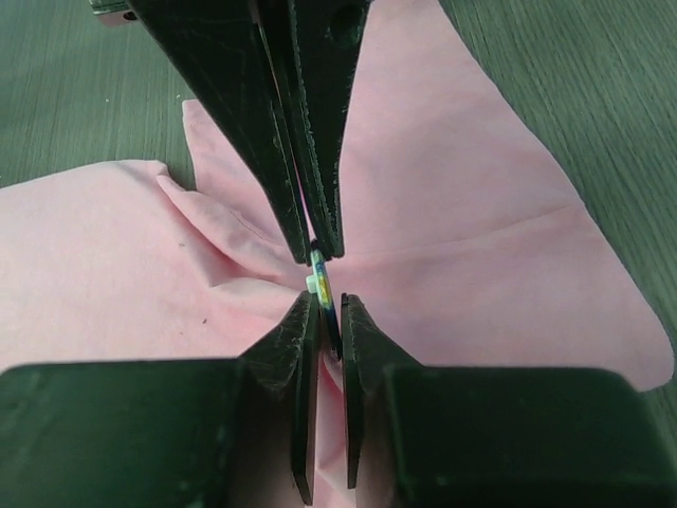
Check if point x=426, y=417 is closer to camera than point x=492, y=167.
Yep
Between point x=326, y=355 and point x=408, y=90, how much farther out is the latter?
105 mm
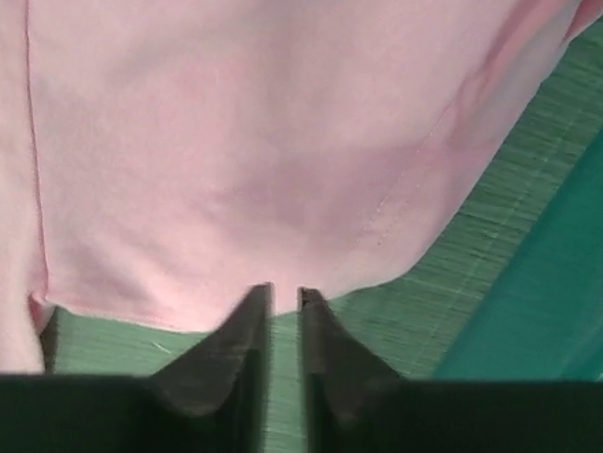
Check if point x=499, y=22 is closer to camera than point x=460, y=341.
Yep
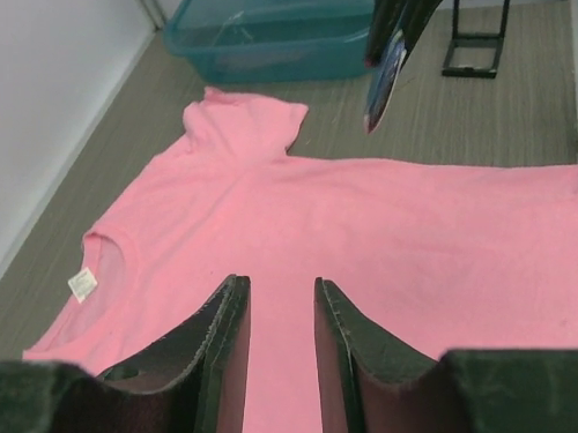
Check if point x=47, y=91 is closer to camera than point x=361, y=336.
Nope
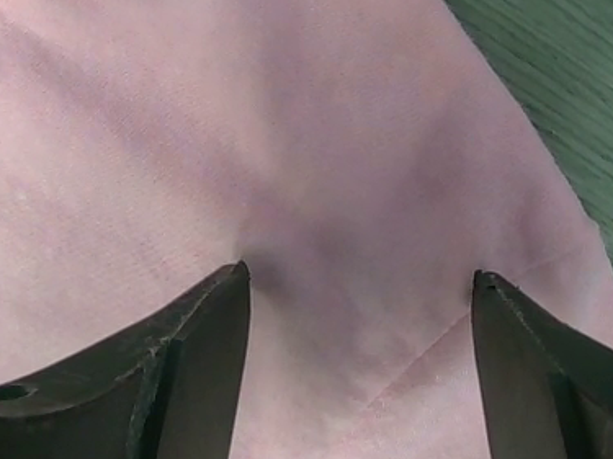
Check if point x=190, y=151 is closer to camera than point x=188, y=332.
Nope
